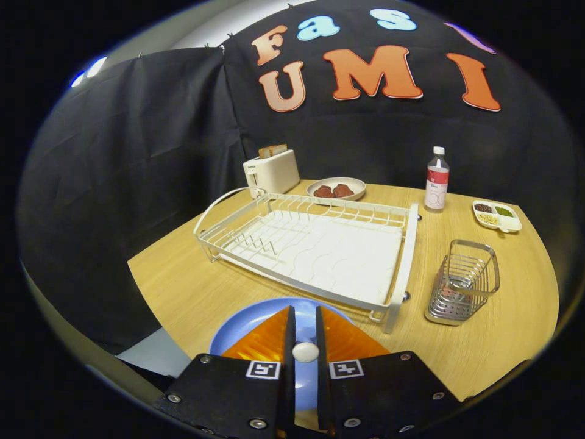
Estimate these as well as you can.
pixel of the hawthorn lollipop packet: Not in the image.
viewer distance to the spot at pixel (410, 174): 0.606m.
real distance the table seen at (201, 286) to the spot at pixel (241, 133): 0.971m.
